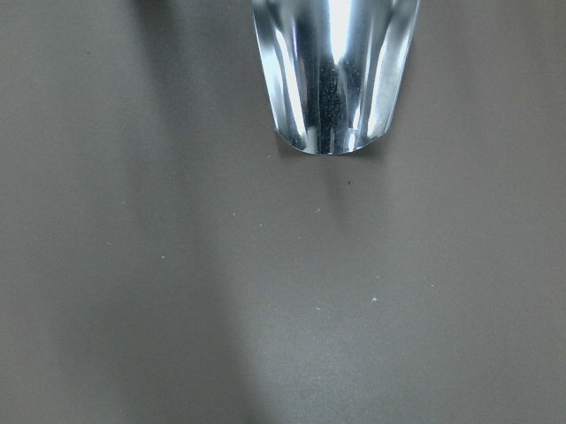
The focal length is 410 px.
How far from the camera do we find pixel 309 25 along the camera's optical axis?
0.240 metres

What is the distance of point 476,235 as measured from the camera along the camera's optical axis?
0.275m

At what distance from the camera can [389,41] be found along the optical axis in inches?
9.45

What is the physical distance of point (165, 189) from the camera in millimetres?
269

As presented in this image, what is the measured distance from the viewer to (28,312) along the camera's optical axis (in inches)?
10.65

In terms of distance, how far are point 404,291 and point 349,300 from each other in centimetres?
3.8

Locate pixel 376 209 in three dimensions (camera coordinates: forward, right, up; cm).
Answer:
(27.3, 6.2, 0.1)

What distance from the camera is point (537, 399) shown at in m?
0.283

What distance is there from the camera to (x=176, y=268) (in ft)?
0.891

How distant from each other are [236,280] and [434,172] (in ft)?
0.493

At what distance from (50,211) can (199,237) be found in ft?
0.322

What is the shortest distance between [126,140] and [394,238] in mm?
188

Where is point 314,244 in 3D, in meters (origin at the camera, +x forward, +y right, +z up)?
(0.273, 0.020, -0.022)

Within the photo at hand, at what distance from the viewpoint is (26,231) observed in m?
0.268

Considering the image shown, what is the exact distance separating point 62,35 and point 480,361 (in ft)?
1.156

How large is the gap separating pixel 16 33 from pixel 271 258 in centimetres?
22.0

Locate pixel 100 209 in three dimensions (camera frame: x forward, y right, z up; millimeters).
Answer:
(268, -120, 1)

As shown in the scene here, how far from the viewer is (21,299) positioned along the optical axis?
0.270 metres
